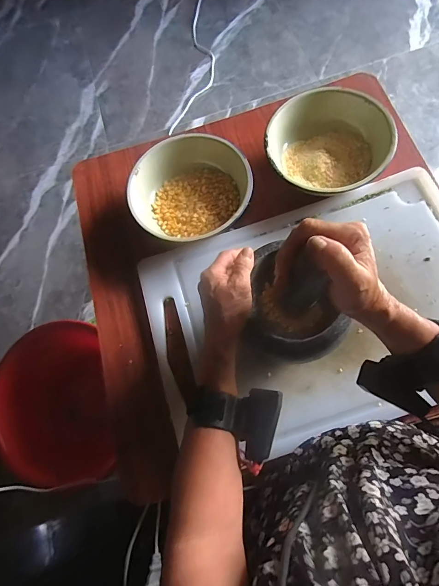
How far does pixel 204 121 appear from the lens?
1.247 meters

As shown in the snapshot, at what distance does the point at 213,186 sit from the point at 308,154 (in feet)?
0.553

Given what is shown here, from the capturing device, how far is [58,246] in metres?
1.128

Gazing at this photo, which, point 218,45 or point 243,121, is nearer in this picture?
point 243,121

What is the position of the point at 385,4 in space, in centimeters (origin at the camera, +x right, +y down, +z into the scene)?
(65.2, -112.7, 138.9)

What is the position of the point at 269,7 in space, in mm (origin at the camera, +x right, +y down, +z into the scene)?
(199, -1124, 1412)

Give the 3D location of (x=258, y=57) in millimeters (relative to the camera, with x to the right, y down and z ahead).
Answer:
(147, -880, 1334)

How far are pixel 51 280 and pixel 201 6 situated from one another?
1268 millimetres

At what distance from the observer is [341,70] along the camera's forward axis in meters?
1.290

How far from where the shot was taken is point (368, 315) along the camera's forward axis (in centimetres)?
31.8

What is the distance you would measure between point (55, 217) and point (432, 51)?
4.831 ft

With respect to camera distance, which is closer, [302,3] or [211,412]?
[211,412]

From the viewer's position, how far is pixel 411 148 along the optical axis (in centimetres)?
59.0

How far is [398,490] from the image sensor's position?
291mm

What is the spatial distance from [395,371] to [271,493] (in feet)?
0.692

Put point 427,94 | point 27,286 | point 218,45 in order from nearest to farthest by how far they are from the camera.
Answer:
point 27,286
point 427,94
point 218,45

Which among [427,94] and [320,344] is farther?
[427,94]

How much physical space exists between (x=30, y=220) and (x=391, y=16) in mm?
1523

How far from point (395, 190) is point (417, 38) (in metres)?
1.199

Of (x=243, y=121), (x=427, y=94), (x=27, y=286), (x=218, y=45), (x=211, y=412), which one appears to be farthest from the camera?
(x=218, y=45)

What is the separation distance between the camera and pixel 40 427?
749mm

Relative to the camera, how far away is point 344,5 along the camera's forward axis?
1.406m

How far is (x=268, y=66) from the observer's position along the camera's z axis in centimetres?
131.6
